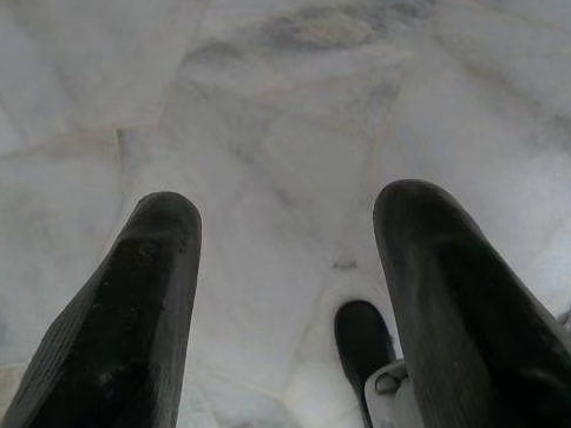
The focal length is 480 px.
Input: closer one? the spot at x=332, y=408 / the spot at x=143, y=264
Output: the spot at x=143, y=264
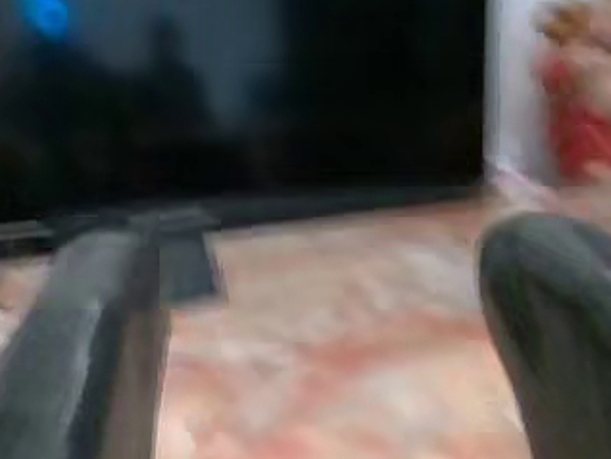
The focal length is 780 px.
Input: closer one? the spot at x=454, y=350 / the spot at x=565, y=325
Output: the spot at x=565, y=325
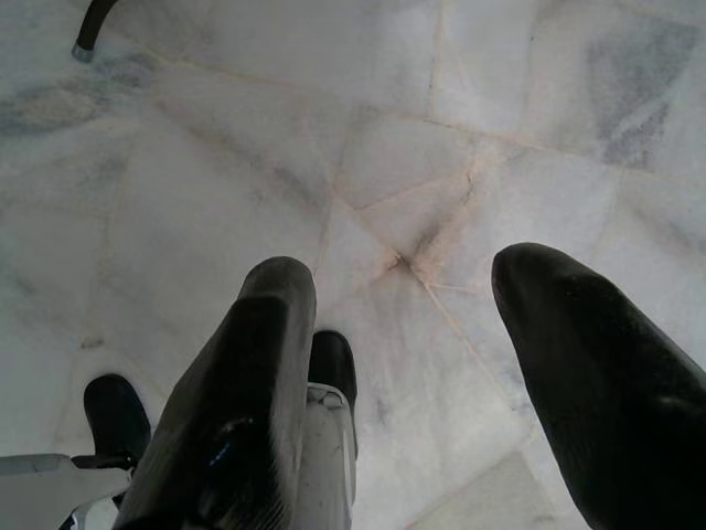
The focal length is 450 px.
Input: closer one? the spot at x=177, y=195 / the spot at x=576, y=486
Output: the spot at x=576, y=486
